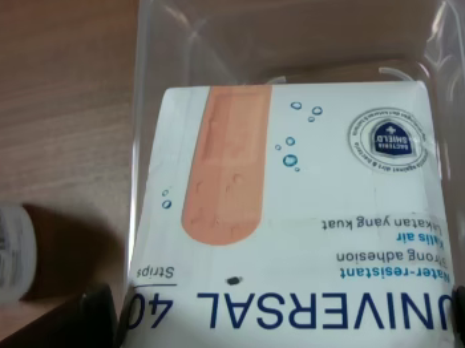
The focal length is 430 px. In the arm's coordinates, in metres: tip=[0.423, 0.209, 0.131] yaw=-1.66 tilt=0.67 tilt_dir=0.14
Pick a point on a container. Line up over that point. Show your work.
Container: at (359, 1)
Going straight down, the gripper lands at: (294, 305)
Offset right in the image: about 0.014 m
Offset up in the image: about 0.122 m
Image right, in the arm's axes = (cos(yaw), sin(yaw)) = (cos(-1.66), sin(-1.66)) = (-0.089, -0.996)
Image up, in the arm's axes = (-sin(yaw), cos(yaw)) = (0.996, -0.089)
Move = offset right * image right + offset up * image up = 0.014 * (-0.089, -0.996) + 0.122 * (0.996, -0.089) = (0.120, -0.025) m
Target = tip + move = (0.423, 0.209) + (0.120, -0.025) = (0.543, 0.184) m
Distance to move = sqrt(0.120^2 + (-0.025)^2) = 0.123 m
Lined up already (within 0.02 m)? 0.123 >= 0.02, so no
